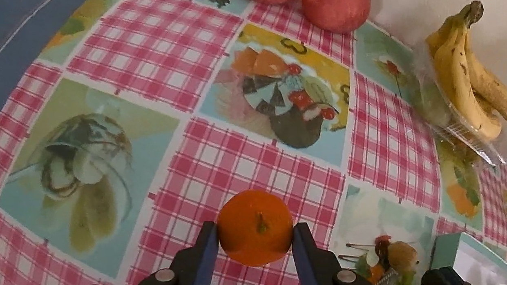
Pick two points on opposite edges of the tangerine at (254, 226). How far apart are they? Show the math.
Physical size ≈ 3.9 cm
Edge pixels: (250, 189), (260, 266)
Size in the image = √((260 − 250)² + (266 − 189)²) = 78 px
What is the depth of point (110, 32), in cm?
17.5
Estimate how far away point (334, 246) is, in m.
0.166
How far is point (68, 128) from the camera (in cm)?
14.4
